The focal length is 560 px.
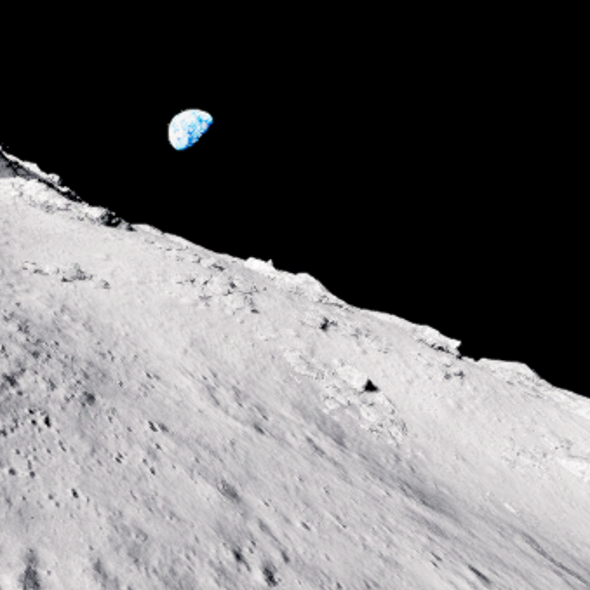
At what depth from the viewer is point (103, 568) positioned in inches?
503

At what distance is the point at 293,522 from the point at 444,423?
2597 cm

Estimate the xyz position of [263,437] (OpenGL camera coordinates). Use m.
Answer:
(-1.34, -6.63, -25.96)

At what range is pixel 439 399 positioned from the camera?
4527 cm

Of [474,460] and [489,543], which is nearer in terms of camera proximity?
[489,543]

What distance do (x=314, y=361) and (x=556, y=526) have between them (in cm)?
1894

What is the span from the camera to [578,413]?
2238 inches

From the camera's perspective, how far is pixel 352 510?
21.7 metres

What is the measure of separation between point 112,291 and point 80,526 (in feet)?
91.2

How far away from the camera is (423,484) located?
3047 centimetres

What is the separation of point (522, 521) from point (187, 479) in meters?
22.9

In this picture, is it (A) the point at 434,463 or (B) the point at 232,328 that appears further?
(B) the point at 232,328

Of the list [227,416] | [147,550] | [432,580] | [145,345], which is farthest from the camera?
[145,345]

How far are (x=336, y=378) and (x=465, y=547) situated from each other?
17832 mm

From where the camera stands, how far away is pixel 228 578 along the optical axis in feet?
46.8

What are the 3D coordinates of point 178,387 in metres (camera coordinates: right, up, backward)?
(-5.61, -4.56, -27.78)

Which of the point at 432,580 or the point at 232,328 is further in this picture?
the point at 232,328

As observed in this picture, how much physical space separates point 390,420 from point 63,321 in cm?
2125

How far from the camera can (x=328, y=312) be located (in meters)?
53.1

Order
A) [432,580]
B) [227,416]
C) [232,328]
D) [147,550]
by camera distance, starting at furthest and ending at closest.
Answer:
[232,328], [227,416], [432,580], [147,550]

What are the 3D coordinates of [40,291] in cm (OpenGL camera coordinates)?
(-1515, 17, -3451)

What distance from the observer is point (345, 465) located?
2735 cm

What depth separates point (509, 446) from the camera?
42126 mm
